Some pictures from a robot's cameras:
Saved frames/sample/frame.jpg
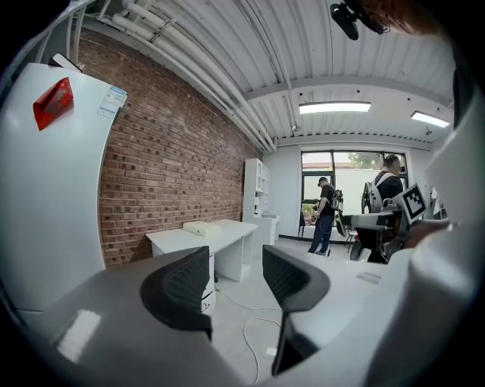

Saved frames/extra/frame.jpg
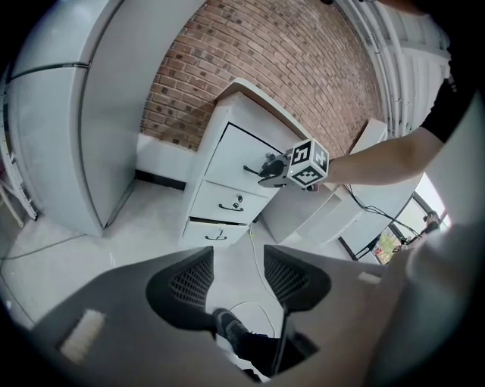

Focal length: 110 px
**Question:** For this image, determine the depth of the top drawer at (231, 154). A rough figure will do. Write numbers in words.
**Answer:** One foot.

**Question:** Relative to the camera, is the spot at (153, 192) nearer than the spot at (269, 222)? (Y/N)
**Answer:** Y.

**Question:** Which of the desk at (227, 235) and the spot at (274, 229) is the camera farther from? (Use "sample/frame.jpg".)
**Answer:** The spot at (274, 229).

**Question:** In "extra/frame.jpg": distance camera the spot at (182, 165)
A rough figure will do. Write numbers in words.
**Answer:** Three feet.

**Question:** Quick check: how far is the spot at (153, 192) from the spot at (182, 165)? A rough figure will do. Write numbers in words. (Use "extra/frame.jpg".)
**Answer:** One foot.

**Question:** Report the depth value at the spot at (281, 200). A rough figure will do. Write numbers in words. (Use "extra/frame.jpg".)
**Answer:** Four feet.

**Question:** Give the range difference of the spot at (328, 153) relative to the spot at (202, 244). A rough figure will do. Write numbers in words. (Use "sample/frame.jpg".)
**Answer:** Seven feet.

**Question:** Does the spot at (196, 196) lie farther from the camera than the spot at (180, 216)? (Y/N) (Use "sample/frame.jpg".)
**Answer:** Y.

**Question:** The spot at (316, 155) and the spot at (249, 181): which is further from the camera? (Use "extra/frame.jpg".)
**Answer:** The spot at (249, 181).

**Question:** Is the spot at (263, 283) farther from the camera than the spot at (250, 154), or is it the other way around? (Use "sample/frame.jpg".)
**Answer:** The spot at (250, 154).

